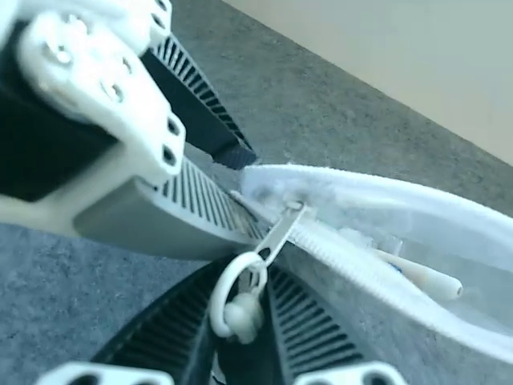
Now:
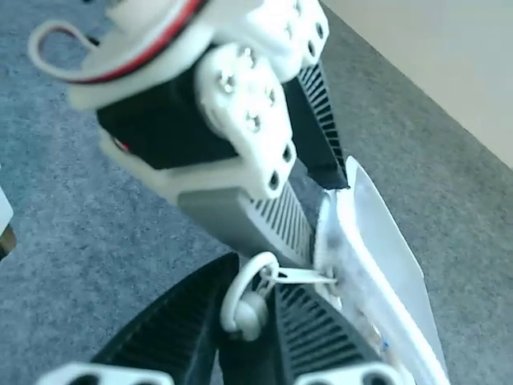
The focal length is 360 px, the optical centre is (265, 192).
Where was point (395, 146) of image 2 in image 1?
[341, 138]
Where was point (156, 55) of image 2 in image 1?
moved
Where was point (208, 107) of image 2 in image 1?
moved
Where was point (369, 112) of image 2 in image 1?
[308, 110]
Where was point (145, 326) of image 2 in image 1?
on the gripper
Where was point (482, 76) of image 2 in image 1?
[409, 51]
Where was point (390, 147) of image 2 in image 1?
[336, 141]
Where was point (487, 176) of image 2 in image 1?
[437, 147]
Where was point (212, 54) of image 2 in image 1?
moved
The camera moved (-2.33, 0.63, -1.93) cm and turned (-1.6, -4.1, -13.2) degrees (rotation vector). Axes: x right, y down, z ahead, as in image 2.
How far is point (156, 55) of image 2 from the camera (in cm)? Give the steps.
In image 1: it moved, so can't triangulate
Depth by eye ~ 7.4 cm
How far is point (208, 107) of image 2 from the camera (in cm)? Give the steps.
In image 1: it moved, so can't triangulate
Depth by eye ~ 8.2 cm
